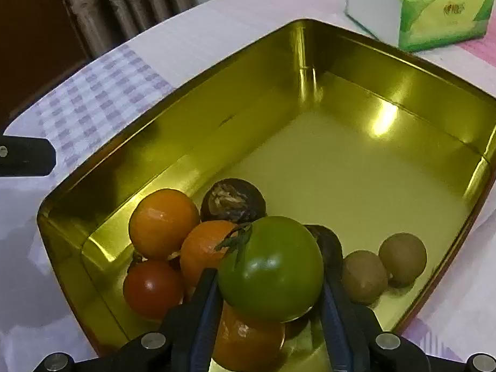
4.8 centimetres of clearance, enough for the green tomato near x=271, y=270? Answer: Yes.
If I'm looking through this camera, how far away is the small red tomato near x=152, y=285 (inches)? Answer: That's 6 inches.
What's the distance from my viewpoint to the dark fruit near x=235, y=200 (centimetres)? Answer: 17 centimetres, roughly.
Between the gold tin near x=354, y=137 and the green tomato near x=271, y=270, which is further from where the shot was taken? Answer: the gold tin
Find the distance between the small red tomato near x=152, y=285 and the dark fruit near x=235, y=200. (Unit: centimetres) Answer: Roughly 6 centimetres.
